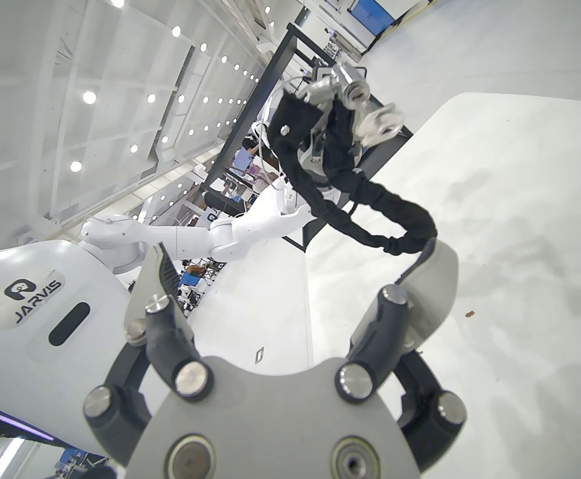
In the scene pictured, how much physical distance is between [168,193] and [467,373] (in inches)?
257.69

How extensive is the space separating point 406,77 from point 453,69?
89.8 cm

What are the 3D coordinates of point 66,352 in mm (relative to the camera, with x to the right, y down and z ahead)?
(-295, 173, 272)

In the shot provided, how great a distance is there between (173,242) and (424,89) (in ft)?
8.61

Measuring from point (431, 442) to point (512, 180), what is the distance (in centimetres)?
39.8

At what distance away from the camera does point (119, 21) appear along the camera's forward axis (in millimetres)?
2844

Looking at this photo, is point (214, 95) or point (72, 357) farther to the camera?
point (214, 95)

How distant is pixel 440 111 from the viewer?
0.52 meters

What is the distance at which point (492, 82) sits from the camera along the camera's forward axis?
4.167 ft

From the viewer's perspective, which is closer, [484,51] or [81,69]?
[484,51]

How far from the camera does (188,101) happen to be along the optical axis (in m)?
5.33

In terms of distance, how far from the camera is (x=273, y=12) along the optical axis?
490.9cm

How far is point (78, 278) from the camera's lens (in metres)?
0.32

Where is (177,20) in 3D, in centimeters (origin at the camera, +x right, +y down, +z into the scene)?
(-190.4, -378.3, 369.5)

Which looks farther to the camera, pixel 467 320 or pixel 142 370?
pixel 467 320

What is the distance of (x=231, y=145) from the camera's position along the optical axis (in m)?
1.05

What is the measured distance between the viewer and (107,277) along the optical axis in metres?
0.37
